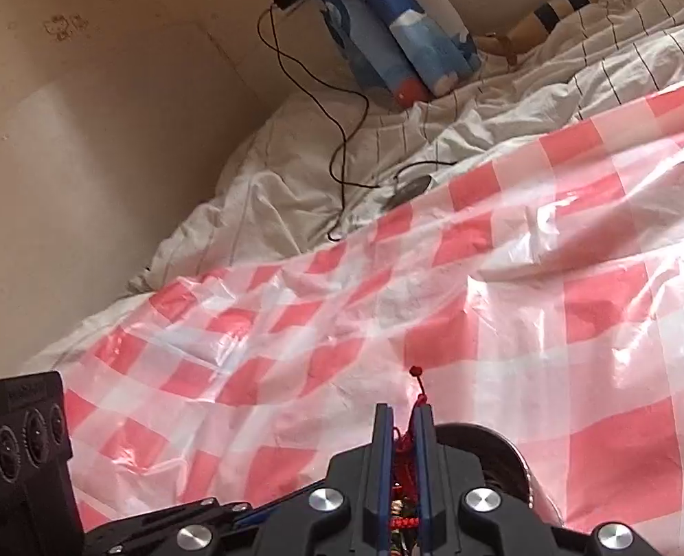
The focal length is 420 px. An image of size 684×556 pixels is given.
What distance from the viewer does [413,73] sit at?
2.364ft

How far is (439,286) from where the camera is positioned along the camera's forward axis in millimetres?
323

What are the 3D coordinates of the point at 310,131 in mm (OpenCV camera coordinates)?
(-65, -280, 777)

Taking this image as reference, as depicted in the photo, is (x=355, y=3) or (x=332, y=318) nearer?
(x=332, y=318)

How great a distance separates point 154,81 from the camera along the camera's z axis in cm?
93.4

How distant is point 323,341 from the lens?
38.6 centimetres

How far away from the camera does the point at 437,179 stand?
1.750 ft

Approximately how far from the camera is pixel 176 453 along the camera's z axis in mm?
379

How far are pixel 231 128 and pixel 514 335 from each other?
3.326 ft

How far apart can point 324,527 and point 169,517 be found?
0.12m

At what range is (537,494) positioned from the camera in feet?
0.42

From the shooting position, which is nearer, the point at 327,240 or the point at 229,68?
the point at 327,240

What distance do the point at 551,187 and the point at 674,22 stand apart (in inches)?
17.01

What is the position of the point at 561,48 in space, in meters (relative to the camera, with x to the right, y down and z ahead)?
(0.347, -0.398, 0.564)

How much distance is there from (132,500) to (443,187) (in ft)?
1.51

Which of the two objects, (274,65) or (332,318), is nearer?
(332,318)

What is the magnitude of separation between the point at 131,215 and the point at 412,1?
0.71 meters

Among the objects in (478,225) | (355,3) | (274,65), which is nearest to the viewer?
(478,225)

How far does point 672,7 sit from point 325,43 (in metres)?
0.78

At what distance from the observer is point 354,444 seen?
0.842ft

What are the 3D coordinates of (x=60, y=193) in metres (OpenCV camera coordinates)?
(-0.594, -0.186, 0.728)

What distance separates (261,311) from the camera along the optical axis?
55.3cm

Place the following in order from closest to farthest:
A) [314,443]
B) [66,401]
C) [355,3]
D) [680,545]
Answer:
[680,545]
[314,443]
[66,401]
[355,3]
